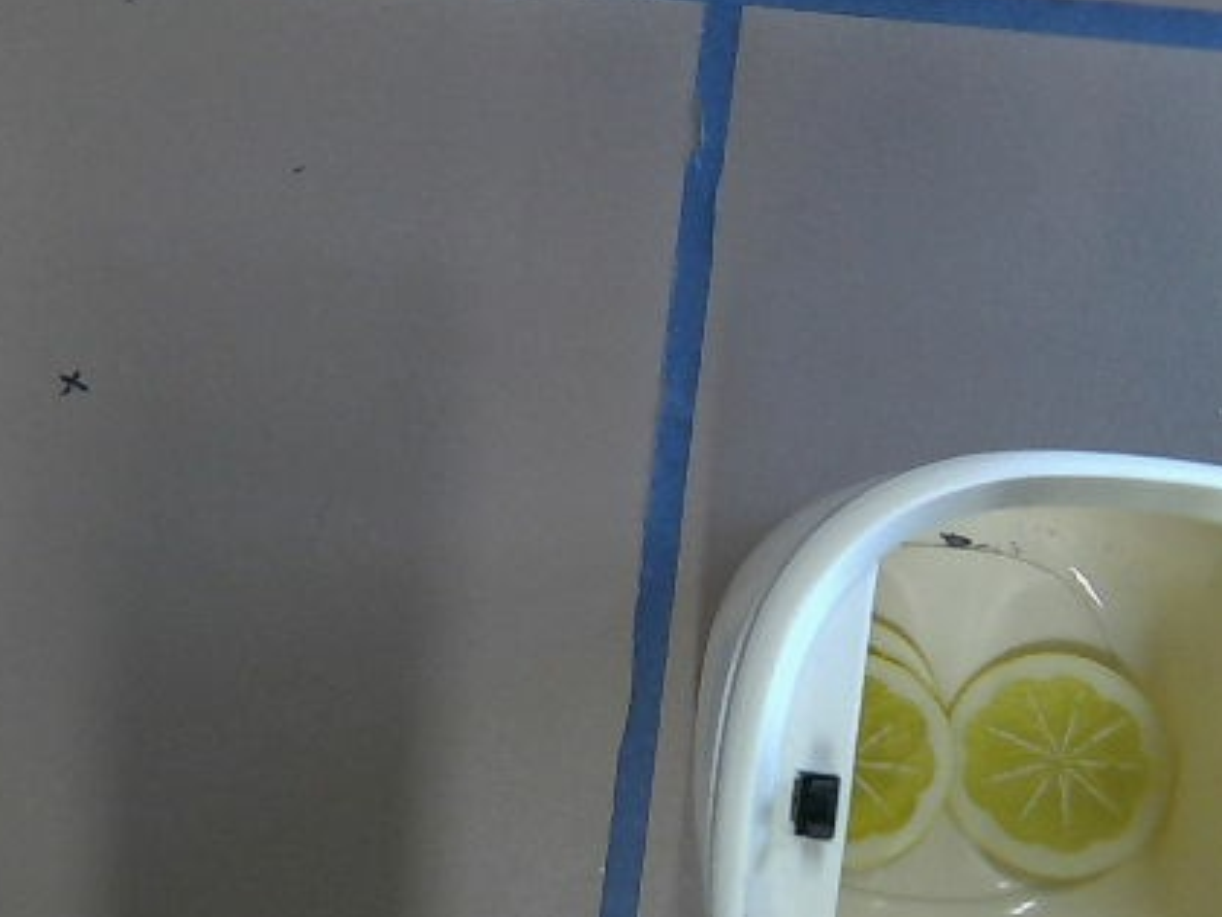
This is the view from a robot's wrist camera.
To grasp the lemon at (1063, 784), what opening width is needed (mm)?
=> Around 54 mm across.
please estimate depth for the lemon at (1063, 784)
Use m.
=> I'd say 0.36 m.
